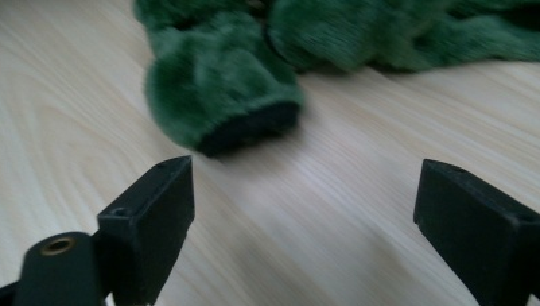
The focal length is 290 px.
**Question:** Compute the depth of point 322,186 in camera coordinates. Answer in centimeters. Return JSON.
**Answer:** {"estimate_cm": 13.1}

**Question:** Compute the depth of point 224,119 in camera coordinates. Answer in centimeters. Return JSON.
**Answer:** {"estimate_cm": 12.8}

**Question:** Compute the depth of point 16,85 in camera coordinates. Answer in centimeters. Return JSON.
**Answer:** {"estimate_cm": 17.9}

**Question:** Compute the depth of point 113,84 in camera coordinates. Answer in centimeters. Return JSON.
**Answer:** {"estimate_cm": 17.3}

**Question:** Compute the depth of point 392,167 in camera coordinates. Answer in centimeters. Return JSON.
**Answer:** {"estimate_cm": 13.3}

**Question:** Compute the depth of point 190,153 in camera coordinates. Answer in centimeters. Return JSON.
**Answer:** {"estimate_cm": 14.5}

